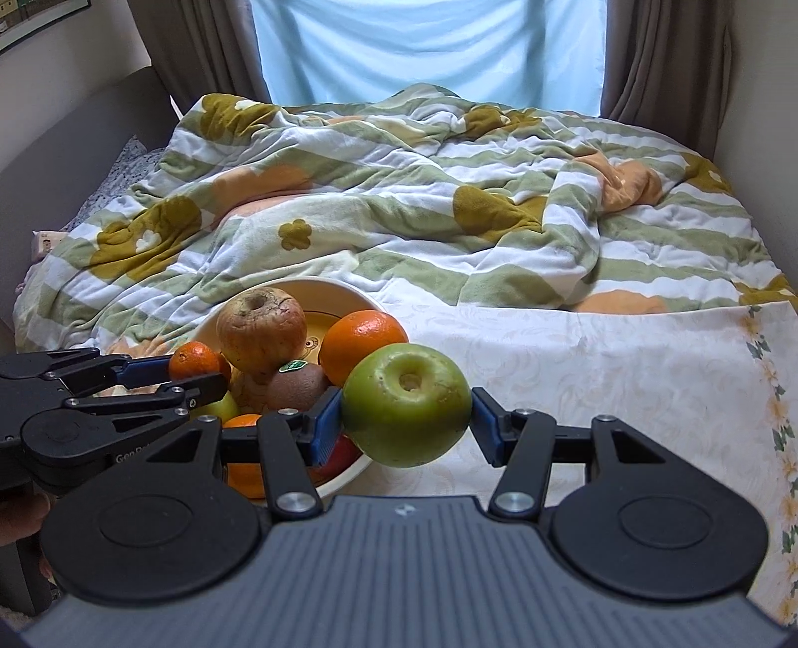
How wide is the green apple seen at 405,404, for grasping purposes? Give it in cm. Return JSON.
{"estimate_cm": 4.3}
How far into the scene is the kiwi, counting from the camera? Give it in cm. Return JSON.
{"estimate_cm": 23.0}
How far away from the viewer does the green apple seen at 405,404 sit? Give it in cm. Return JSON.
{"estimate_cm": 11.3}
